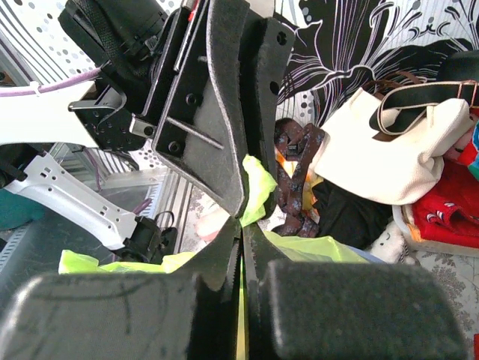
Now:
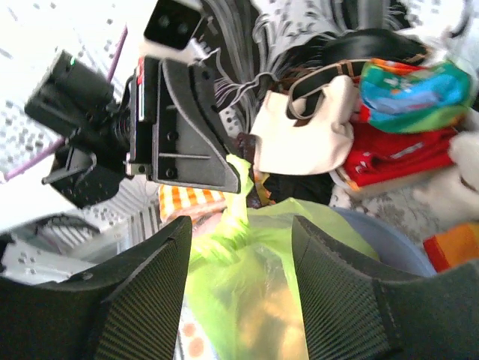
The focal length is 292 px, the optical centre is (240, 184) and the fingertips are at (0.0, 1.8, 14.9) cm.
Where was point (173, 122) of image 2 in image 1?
[203, 81]
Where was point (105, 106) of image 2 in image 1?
[145, 39]
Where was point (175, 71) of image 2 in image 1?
[228, 8]
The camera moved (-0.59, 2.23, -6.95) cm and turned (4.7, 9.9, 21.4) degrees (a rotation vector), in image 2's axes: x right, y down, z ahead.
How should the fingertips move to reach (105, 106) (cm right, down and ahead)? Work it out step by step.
Match in image 1: (145, 39)
Lens distortion: small
Without the rotation = (145, 39) rotated by (-4.7, -9.9, -21.4) degrees = (44, 112)
Parallax in x = 44 - 105 = -61 px
Pixels from centre = 44 - 240 = -196 px
Depth = (focal length * move right - pixels from centre * move ahead) / parallax = (292 * (-0.59) - (-196) * (-6.95)) / (-61) = (-172.28 - 1362.2) / (-61) = -1534.48 / (-61) = 25.2 cm
Right of the camera: about -11.8 cm
Down from the camera: about -6.8 cm
Offset = (right, down, depth) - fingertips = (-11.8, -6.8, 25.2) - (0.0, 1.8, 14.9) = (-11.8, -8.6, 10.3) cm
Between the fingers? no
